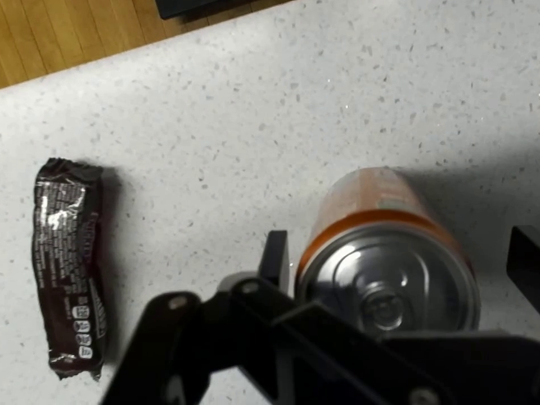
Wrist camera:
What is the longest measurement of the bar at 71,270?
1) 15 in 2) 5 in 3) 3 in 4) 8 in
2

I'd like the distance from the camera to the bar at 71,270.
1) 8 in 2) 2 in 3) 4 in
1

